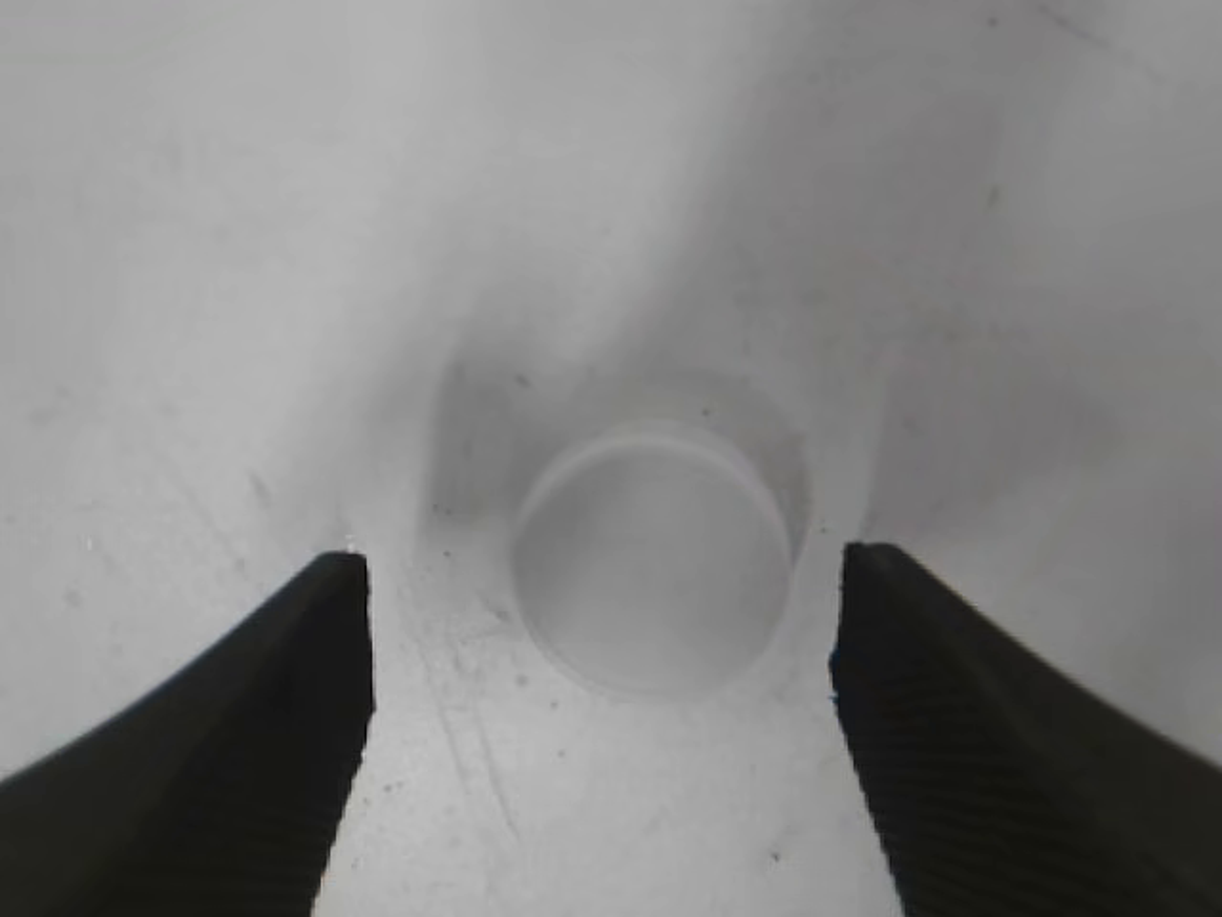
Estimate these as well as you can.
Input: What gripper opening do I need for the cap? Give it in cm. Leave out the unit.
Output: 4.1
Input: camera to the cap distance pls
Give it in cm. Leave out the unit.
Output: 13.6
